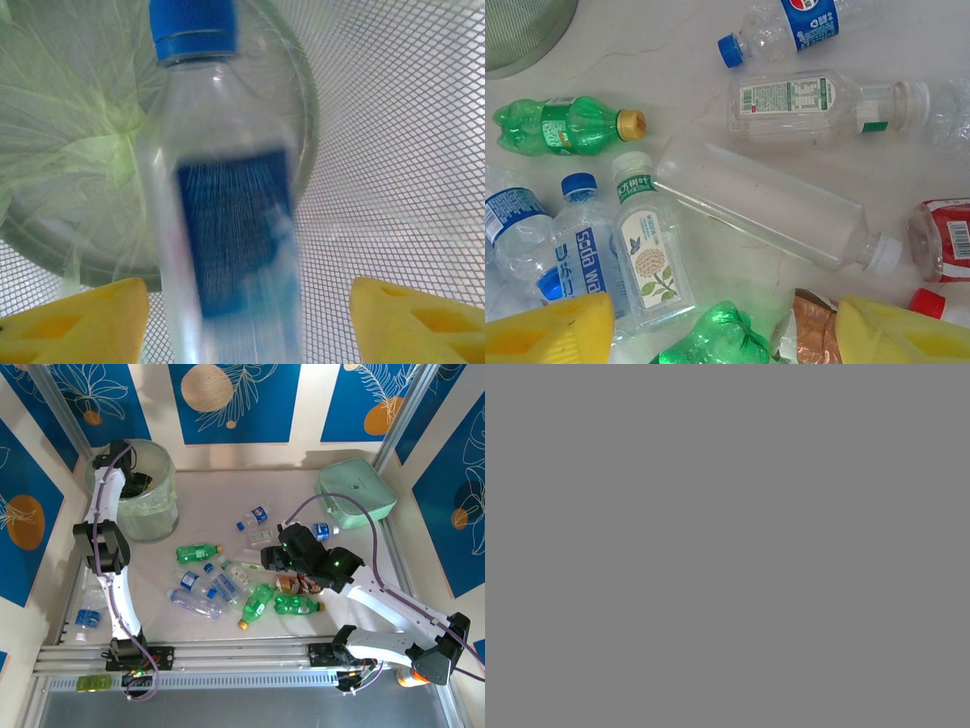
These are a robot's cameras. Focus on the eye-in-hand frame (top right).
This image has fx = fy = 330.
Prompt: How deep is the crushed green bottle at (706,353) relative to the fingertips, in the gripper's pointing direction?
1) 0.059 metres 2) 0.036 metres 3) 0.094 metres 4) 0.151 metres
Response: 3) 0.094 metres

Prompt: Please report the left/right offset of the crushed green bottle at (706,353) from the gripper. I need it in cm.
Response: left 1.3 centimetres

